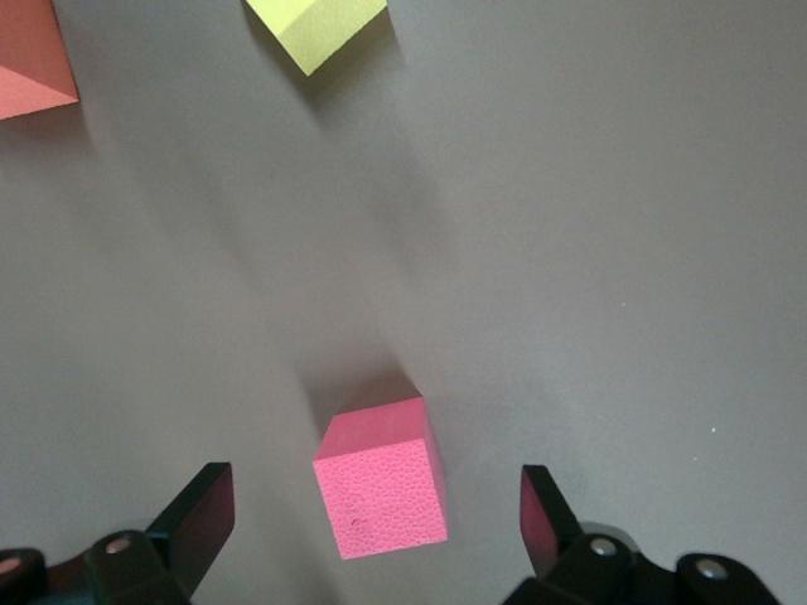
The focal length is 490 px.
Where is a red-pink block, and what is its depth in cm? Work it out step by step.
Pixel: (376, 463)
Endpoints: (365, 409), (395, 549)
Size in pixels = sqrt((395 - 365)^2 + (549 - 409)^2) = 143 px
Real size: about 8.1 cm
Distance = focal length * real size / size in pixels = 490 * 8.1 / 143 = 27.8 cm
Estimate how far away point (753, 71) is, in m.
0.272
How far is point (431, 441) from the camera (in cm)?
29.1
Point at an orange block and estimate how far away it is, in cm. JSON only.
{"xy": [38, 82], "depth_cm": 25.8}
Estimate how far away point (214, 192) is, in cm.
29.4
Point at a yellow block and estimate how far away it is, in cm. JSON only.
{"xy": [312, 28], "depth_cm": 23.7}
